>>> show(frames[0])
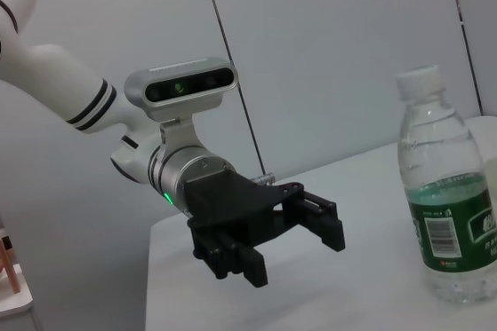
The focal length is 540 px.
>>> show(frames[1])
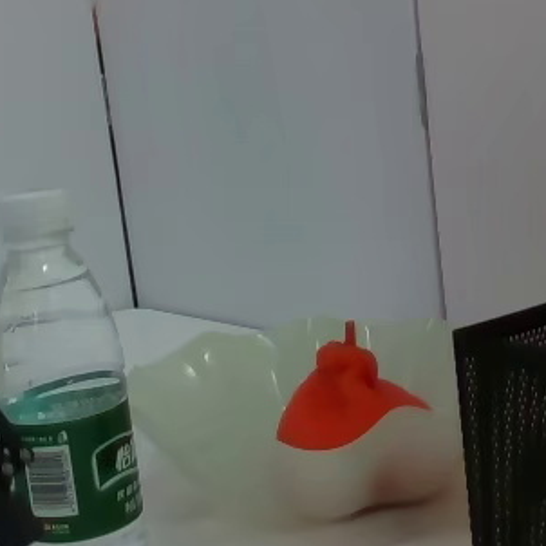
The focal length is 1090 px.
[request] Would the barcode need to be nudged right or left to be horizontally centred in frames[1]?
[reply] right
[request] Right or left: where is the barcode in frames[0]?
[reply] right
